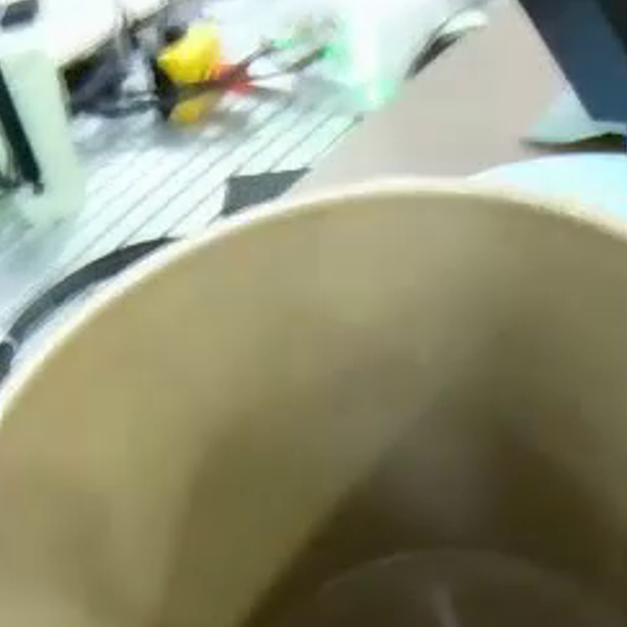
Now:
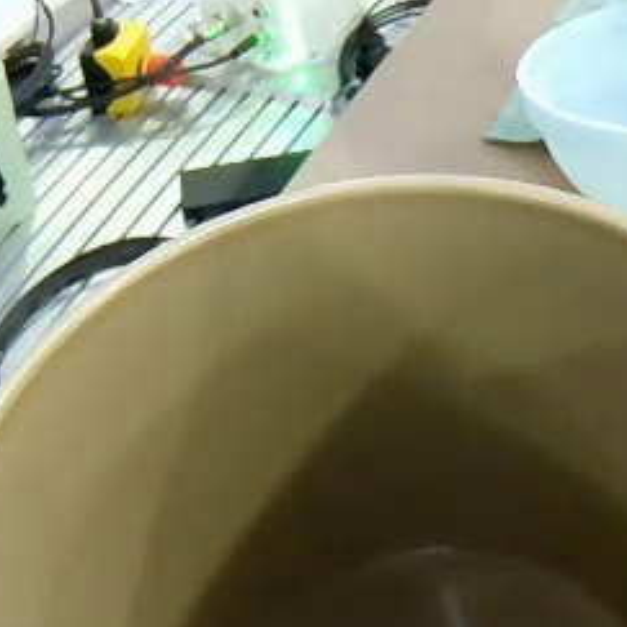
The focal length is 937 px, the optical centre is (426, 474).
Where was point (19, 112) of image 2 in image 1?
[78, 109]
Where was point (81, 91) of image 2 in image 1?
[146, 95]
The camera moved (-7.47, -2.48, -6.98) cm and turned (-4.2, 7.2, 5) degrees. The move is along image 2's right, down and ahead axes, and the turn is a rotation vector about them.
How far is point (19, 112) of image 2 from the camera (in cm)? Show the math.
Same point in image 1: (78, 109)
Lens distortion: too large to triangulate
Depth by eye ≈ 88.5 cm
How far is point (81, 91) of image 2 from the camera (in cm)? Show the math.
Same point in image 1: (146, 95)
Lens distortion: too large to triangulate
Depth by eye ≈ 90.7 cm
